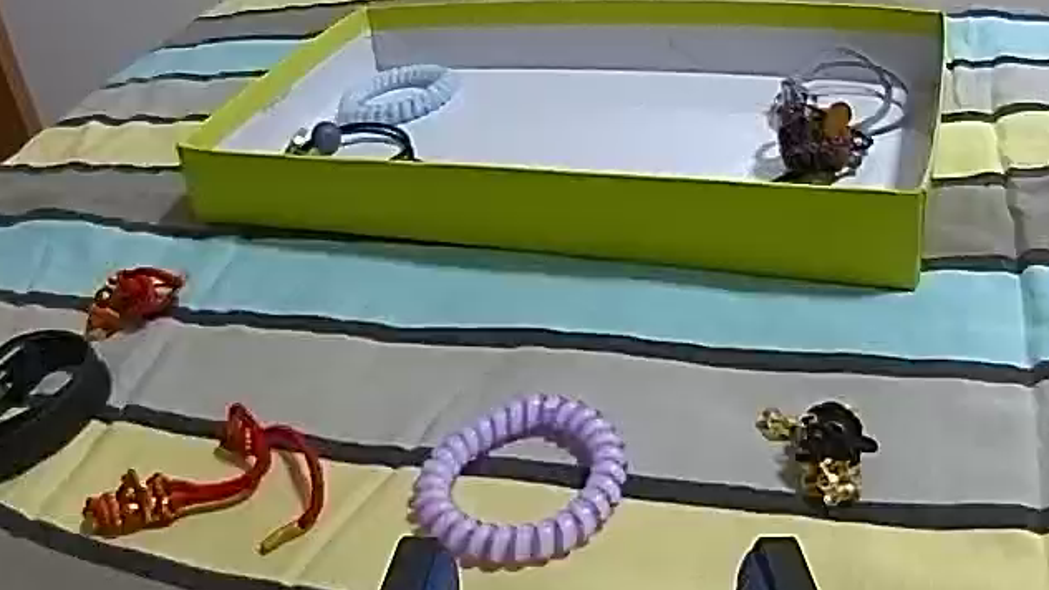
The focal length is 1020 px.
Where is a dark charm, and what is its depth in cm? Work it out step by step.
Location: (829, 451)
Edges: (803, 413), (856, 500)
Apparent size = √((856 - 803)² + (500 - 413)²) = 102 px
Actual size ≈ 2.5 cm
Distance = focal length · actual size / apparent size = 1020 · 2.5 / 102 = 25.0 cm
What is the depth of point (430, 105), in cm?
43.2
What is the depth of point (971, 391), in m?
0.256
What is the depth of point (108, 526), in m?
0.255
